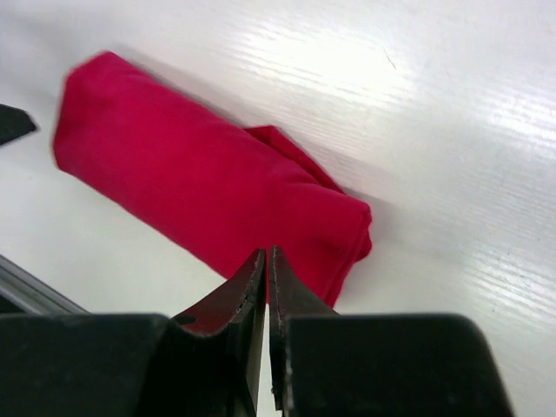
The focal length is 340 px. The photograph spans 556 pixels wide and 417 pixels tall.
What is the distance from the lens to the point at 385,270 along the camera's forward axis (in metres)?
0.21

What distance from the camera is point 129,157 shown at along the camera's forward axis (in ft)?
0.66

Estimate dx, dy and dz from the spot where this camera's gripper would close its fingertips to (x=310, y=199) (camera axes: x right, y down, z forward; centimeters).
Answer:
(2.1, -2.5, 2.2)

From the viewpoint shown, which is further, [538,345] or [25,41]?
[25,41]

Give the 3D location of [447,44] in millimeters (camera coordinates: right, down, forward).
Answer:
(84, -83, 170)

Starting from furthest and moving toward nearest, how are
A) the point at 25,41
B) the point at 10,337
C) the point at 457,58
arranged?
the point at 25,41 > the point at 457,58 > the point at 10,337

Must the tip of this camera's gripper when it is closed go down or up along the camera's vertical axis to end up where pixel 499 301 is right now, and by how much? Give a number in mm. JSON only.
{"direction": "down", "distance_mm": 31}

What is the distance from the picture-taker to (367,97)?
0.19 metres

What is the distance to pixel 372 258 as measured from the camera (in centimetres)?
21.1

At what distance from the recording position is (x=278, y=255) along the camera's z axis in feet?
0.43

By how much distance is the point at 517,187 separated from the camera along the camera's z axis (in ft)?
0.57

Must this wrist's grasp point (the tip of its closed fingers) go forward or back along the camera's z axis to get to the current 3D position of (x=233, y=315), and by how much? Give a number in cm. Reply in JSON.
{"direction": "back", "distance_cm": 7.1}

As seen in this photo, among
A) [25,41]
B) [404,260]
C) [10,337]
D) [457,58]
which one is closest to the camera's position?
[10,337]

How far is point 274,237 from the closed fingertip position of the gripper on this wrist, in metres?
0.03

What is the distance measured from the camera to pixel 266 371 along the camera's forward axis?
5.3 centimetres

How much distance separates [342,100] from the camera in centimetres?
19.5

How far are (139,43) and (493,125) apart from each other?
225 millimetres

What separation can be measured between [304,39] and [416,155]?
91 mm

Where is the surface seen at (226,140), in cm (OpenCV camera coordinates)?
(-2.9, -3.9, 19.0)

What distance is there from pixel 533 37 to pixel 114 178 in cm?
23.4

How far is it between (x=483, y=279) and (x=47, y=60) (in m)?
0.34

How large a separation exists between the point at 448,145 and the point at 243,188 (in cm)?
11.1

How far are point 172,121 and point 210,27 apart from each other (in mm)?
67

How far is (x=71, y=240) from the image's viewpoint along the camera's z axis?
12.18 inches

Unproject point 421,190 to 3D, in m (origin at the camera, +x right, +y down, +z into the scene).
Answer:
(0.079, -0.011, 0.191)

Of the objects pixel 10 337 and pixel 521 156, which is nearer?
pixel 10 337
